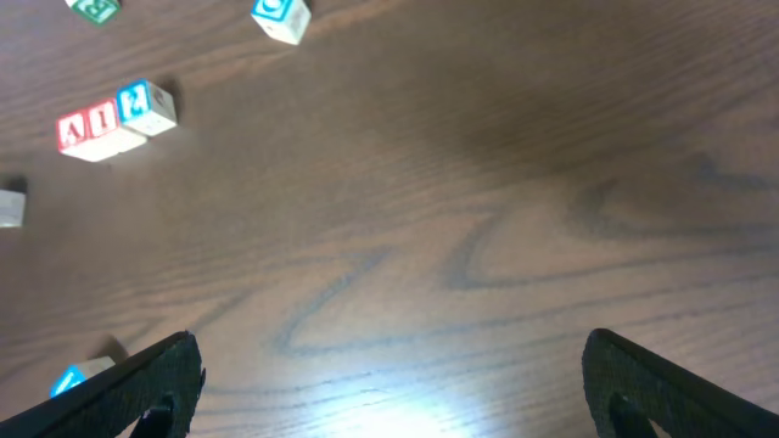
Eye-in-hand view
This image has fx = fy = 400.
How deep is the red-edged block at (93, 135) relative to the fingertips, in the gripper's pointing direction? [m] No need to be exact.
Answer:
0.24 metres
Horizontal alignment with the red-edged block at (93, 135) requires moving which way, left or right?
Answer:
left
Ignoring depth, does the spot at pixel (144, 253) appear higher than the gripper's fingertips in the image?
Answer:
yes
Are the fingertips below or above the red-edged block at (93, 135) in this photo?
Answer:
below
